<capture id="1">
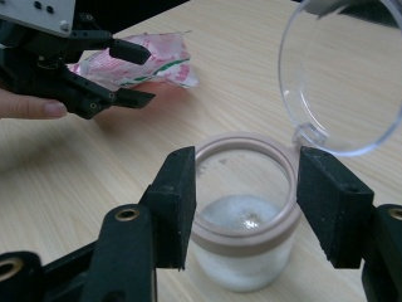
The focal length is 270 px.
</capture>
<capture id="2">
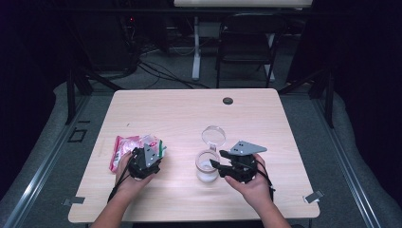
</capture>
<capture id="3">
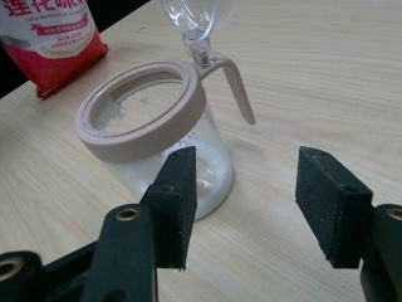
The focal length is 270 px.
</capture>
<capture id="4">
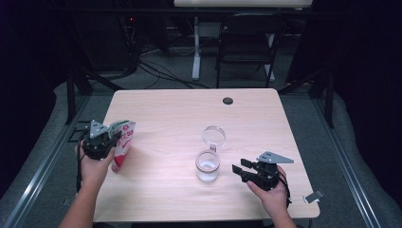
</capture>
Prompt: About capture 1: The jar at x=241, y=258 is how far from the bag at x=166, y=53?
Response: roughly 27.0 centimetres

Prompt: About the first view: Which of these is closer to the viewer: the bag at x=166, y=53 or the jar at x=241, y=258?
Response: the jar

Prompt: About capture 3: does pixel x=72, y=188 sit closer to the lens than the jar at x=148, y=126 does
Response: no

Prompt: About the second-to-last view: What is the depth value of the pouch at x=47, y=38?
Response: About 38.5 centimetres from the camera.

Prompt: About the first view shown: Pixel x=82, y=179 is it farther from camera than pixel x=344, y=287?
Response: yes

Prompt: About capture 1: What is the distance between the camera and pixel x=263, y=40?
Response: 44.0 centimetres.

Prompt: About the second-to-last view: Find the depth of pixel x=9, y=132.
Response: Its depth is about 39.9 centimetres.

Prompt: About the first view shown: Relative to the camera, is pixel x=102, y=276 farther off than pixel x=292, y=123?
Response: no

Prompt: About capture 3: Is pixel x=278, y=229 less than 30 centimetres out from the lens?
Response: yes

